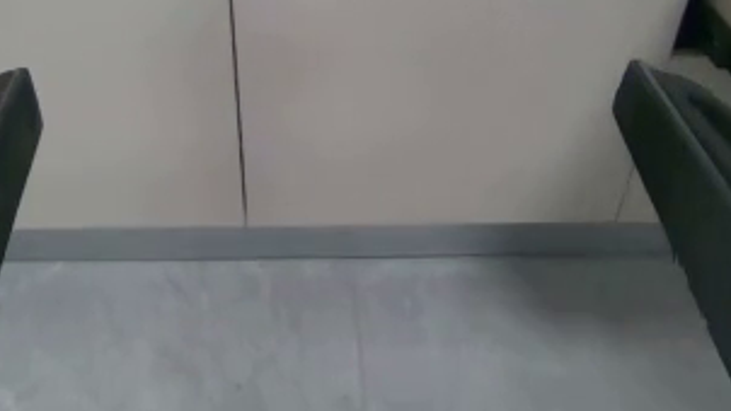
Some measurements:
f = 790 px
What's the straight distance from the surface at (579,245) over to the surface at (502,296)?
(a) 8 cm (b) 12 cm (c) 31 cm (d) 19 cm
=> (b) 12 cm
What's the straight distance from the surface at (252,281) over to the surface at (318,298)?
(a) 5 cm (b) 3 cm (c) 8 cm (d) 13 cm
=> (c) 8 cm
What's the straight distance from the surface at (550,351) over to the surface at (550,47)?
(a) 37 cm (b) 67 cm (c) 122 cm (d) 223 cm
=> (a) 37 cm
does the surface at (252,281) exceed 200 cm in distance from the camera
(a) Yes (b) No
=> (b) No
